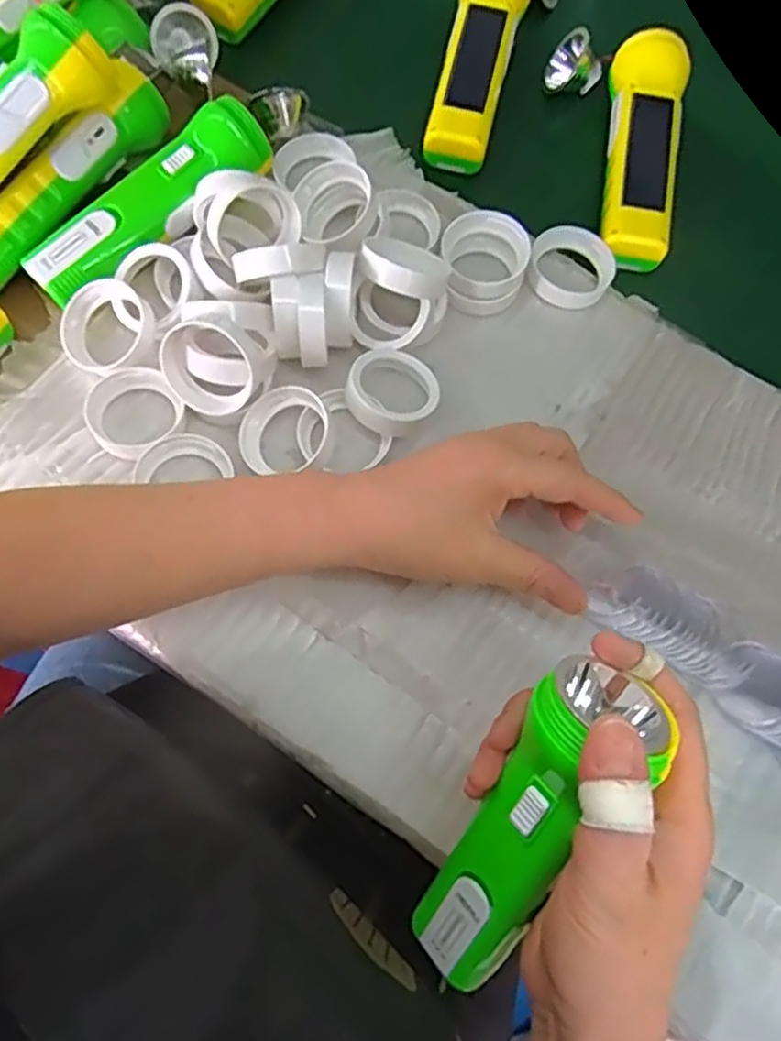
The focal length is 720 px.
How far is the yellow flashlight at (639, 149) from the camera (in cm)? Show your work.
Edge pixels: (651, 27), (639, 272)
True size ~ 15.5 cm
Apparent size = sqrt((651 - 639)**2 + (272 - 27)**2) = 245 px
Depth = focal length * true size / apparent size = 720 * 15.5 / 245 = 45.6 cm
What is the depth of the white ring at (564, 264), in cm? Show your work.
Edge pixels: (527, 270), (616, 270)
True size ~ 5.6 cm
Apparent size = 616 - 527 = 89 px
Depth = focal length * true size / apparent size = 720 * 5.6 / 89 = 45.3 cm
